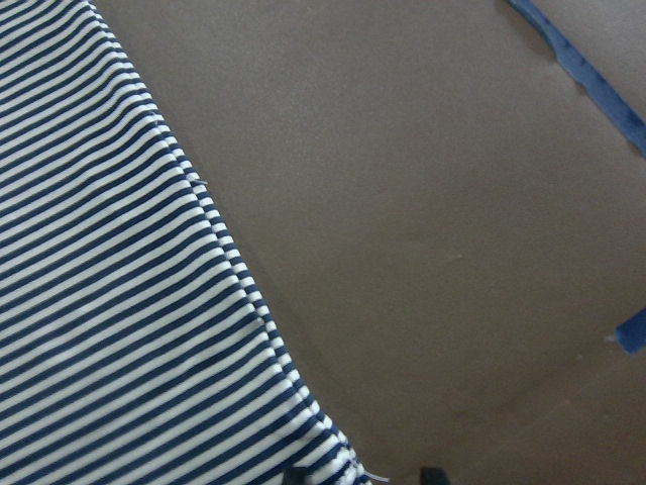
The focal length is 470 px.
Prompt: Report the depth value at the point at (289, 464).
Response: That's 158 mm.

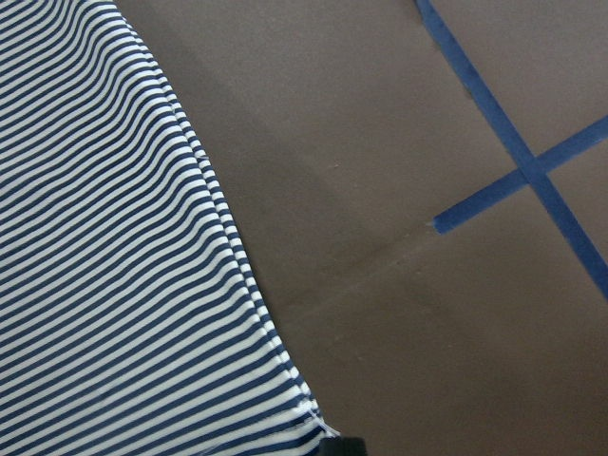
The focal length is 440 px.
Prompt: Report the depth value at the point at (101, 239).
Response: That's 218 mm.

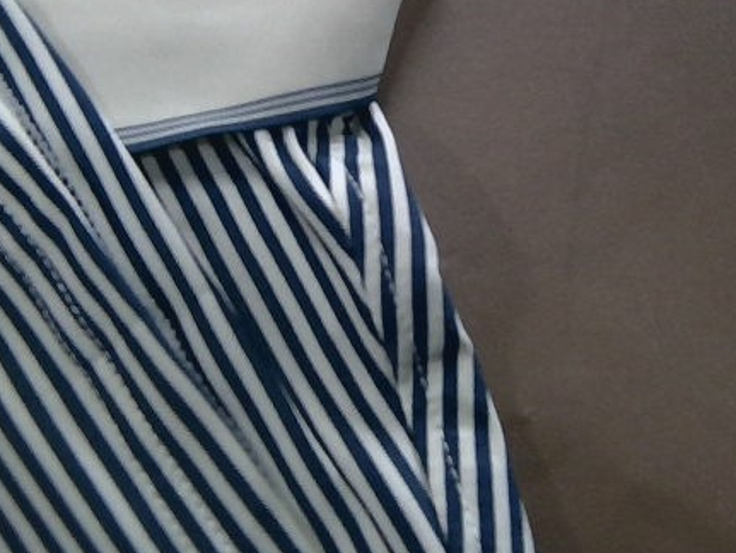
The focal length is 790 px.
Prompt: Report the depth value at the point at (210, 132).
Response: That's 161 mm.

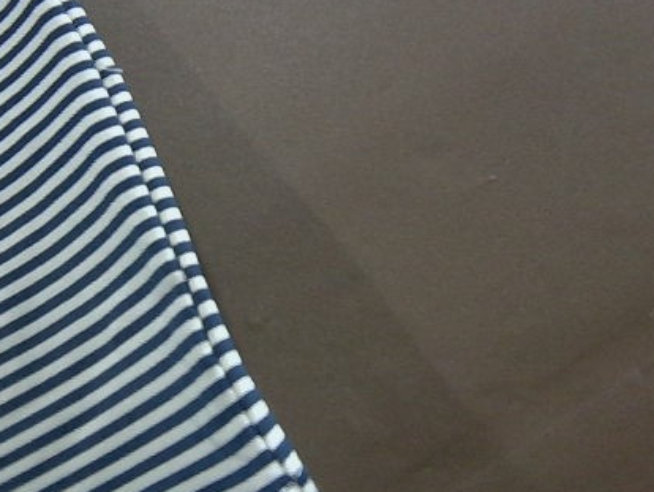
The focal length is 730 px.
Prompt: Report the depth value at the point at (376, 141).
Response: That's 207 mm.

